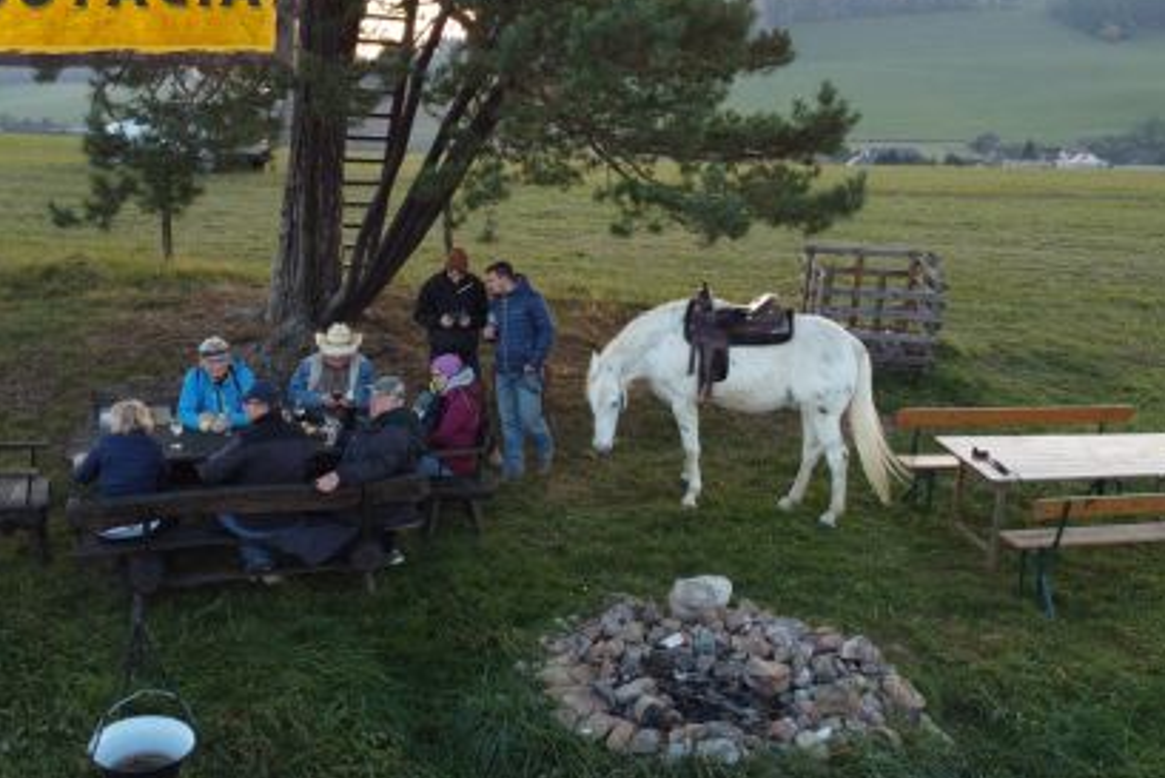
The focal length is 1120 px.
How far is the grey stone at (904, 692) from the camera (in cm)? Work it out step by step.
Edges: (886, 674), (919, 713)
Actual size ≈ 26.9 cm
Apparent size = √((919 - 886)² + (713 - 674)²) = 51 px
Distance from the camera = focal length × actual size / apparent size = 1120 × 26.9 / 51 = 590.7 cm
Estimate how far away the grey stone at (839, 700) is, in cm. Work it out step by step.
Edges: (811, 699), (861, 698)
Actual size ≈ 25.4 cm
Apparent size = √((861 - 811)² + (699 - 698)²) = 50 px
Distance from the camera = focal length × actual size / apparent size = 1120 × 25.4 / 50 = 569.0 cm
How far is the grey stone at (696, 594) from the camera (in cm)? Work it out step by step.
Edges: (666, 601), (733, 593)
Actual size ≈ 39.9 cm
Apparent size = √((733 - 666)² + (601 - 593)²) = 67 px
Distance from the camera = focal length × actual size / apparent size = 1120 × 39.9 / 67 = 667.0 cm
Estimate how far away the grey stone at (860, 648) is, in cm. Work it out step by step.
Edges: (839, 648), (883, 659)
Actual size ≈ 24.6 cm
Apparent size = √((883 - 839)² + (659 - 648)²) = 45 px
Distance from the camera = focal length × actual size / apparent size = 1120 × 24.6 / 45 = 612.3 cm
